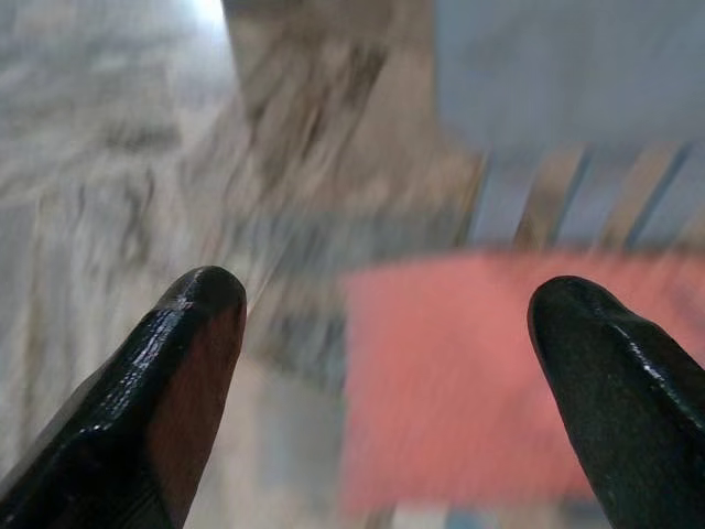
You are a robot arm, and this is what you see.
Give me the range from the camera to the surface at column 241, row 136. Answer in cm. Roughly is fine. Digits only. 100
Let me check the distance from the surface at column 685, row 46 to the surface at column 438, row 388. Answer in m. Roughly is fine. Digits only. 0.31
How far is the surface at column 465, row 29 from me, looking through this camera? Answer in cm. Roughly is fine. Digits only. 29
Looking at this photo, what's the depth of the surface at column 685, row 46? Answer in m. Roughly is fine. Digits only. 0.31
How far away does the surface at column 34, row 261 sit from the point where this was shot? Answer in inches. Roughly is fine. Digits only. 34
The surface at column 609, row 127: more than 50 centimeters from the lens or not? no
